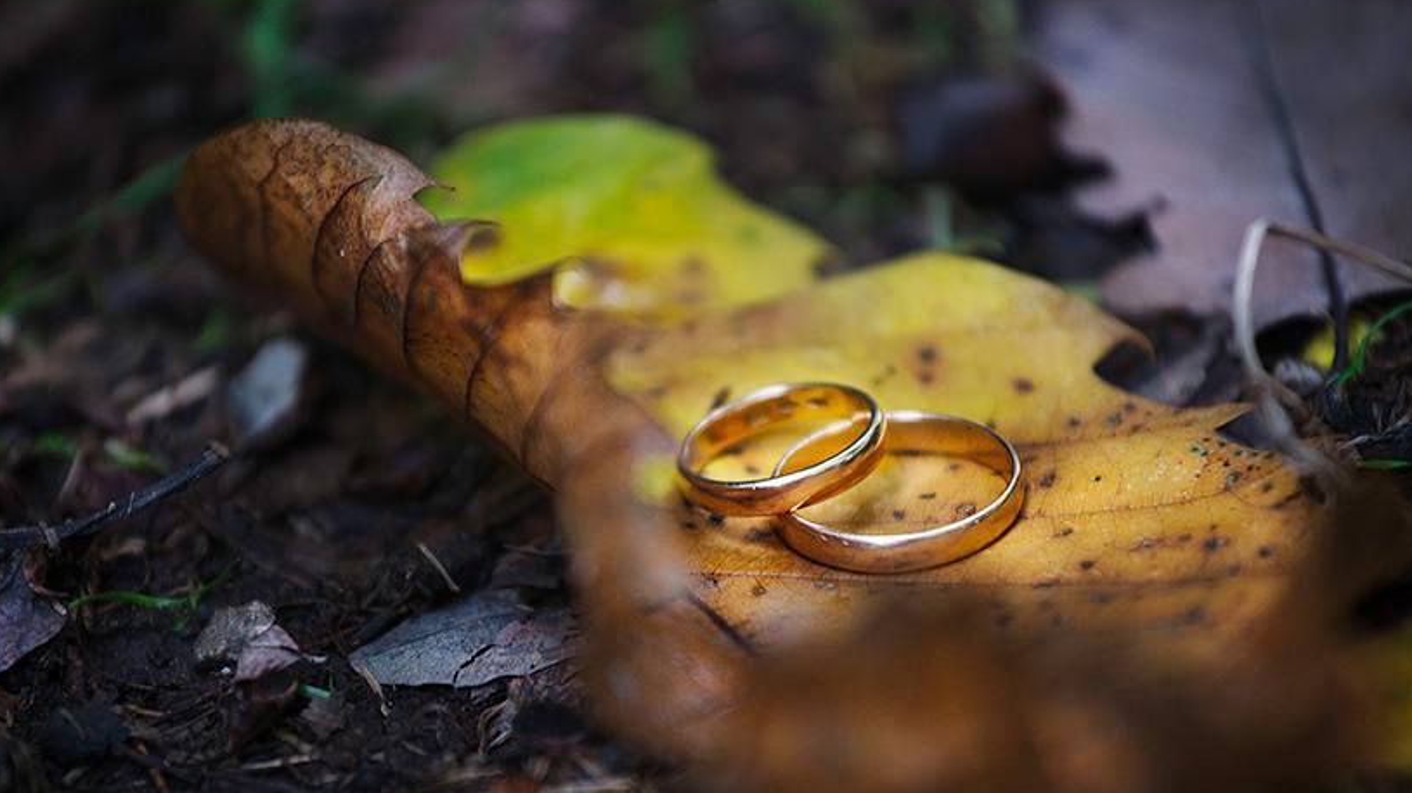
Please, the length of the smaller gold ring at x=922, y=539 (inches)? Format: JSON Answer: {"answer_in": 0.9}
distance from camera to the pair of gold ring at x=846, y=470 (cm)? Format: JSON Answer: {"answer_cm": 20.0}
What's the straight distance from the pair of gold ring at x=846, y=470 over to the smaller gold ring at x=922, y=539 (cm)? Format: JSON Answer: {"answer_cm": 1.5}
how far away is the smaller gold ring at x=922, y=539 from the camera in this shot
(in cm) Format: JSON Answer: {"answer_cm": 18.7}
